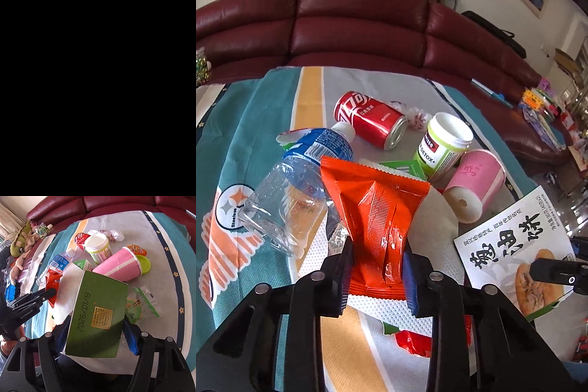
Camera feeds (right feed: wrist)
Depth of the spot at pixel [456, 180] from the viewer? ~19.5 cm
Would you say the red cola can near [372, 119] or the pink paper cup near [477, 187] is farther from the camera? the red cola can
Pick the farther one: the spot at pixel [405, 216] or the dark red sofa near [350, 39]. the dark red sofa near [350, 39]
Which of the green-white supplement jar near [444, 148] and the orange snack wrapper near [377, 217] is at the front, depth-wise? the orange snack wrapper
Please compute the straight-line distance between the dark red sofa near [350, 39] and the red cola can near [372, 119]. ~78.9 cm
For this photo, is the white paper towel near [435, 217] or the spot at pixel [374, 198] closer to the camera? the spot at pixel [374, 198]
